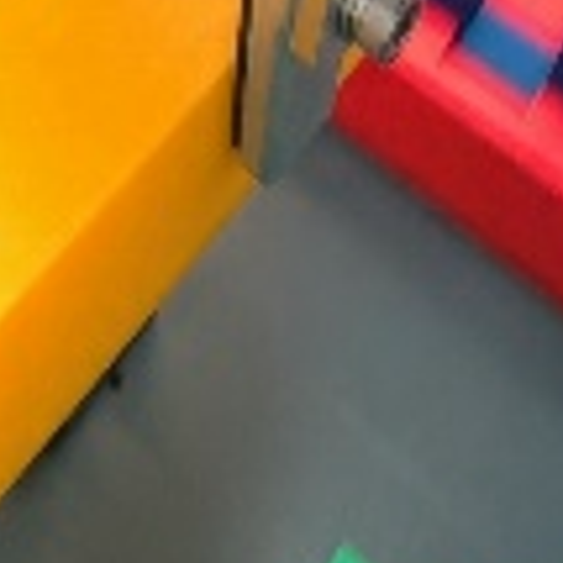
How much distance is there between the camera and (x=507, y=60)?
1.303 ft

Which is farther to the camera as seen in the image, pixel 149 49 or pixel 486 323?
pixel 486 323

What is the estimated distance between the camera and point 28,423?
12.8cm

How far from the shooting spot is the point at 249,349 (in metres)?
0.37

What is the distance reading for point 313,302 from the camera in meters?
0.38

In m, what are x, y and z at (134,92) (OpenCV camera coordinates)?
(-0.023, -0.022, 0.124)

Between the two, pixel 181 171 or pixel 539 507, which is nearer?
pixel 181 171

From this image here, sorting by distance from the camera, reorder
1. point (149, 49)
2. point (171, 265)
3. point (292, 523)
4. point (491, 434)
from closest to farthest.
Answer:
point (149, 49) < point (171, 265) < point (292, 523) < point (491, 434)

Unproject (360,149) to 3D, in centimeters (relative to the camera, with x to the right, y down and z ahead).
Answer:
(3.8, -5.0, 42.0)

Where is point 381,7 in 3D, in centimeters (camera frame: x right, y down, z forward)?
(1.3, -2.8, 11.3)

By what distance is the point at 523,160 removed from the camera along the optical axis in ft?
1.20

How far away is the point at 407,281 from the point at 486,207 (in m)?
0.04

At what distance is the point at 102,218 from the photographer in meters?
0.12

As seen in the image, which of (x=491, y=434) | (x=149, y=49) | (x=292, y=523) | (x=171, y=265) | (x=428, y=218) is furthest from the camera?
(x=428, y=218)

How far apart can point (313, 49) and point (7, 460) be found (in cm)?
6.8

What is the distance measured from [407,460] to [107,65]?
26.2 centimetres

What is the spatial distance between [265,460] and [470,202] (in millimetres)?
133

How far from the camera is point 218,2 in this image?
0.13 meters

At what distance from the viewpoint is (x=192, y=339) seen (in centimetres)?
36.6

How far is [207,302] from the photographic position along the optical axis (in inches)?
14.72

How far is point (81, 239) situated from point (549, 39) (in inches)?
13.38

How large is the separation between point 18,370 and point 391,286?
0.29m

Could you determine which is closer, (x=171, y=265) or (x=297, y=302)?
(x=171, y=265)
